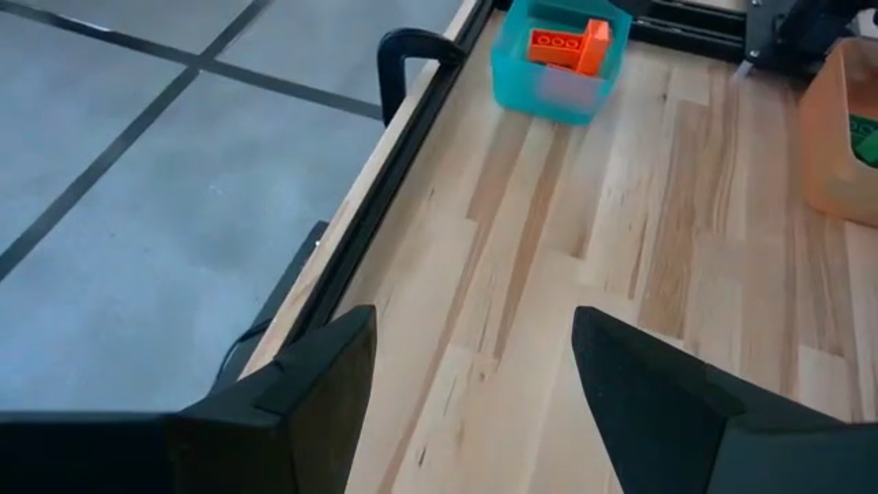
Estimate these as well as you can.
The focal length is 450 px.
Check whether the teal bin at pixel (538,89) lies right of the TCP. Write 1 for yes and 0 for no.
1
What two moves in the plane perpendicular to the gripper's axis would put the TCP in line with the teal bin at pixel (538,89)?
Right by 9 centimeters and up by 6 centimeters
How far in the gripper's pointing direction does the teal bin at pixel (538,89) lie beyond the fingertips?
Approximately 39 centimeters
